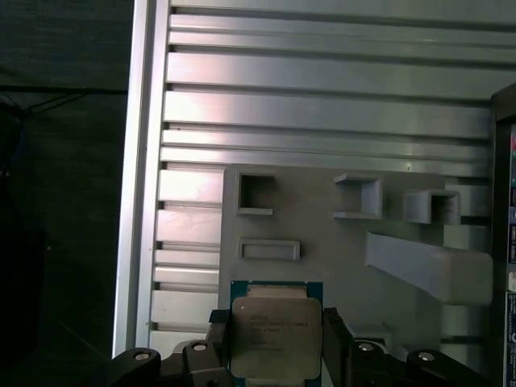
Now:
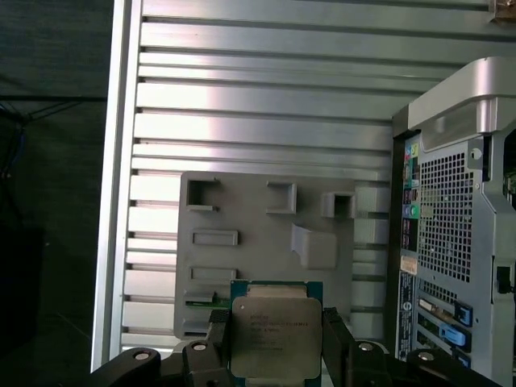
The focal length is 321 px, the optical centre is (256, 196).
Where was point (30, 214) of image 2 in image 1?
[30, 215]
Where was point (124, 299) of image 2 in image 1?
[151, 328]
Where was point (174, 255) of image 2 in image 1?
[216, 272]
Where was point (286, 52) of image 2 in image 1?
[355, 15]
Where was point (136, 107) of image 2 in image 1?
[166, 83]
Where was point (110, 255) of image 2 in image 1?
[134, 272]
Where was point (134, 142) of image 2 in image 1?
[163, 127]
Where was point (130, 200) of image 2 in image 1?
[158, 201]
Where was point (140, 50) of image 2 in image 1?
[171, 12]
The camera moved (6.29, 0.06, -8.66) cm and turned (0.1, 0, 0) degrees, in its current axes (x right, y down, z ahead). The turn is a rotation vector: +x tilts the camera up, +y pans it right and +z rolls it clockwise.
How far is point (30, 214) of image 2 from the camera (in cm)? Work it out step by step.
In image 1: (30, 215)
Lens distortion: small
With the camera's turn undone = (30, 215) rotated by (-0.1, 0, 0) degrees = (30, 216)
Parallax in y = 216 - 214 = 2 px, too small to triangulate
Depth ≈ 125.8 cm
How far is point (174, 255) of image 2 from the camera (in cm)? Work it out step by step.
In image 1: (216, 272)
Lens distortion: small
With the camera's turn undone = (216, 272) rotated by (-0.1, 0, 0) degrees = (216, 273)
Parallax in x = 216 - 174 = 42 px
Pixels from centre = 216 - 256 = -40 px
Depth = (focal length * move right - pixels from centre * move ahead) / parallax = (321 * 6.29 - (-40) * (-8.66)) / 42 = (2019.09 - 346.4) / 42 = 1672.69 / 42 = 39.8 cm
